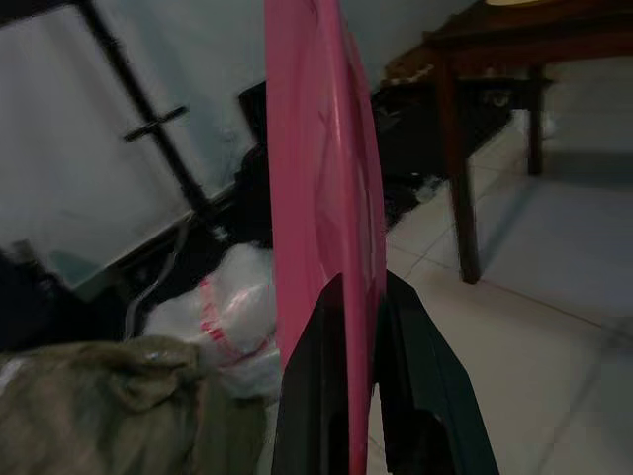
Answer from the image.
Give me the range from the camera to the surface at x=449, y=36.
The distance from the camera to the surface at x=449, y=36 is 755 mm.
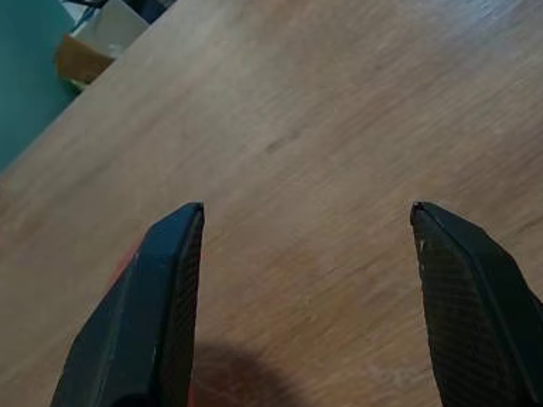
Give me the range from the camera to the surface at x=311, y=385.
The distance from the camera to the surface at x=311, y=385 is 192 mm.
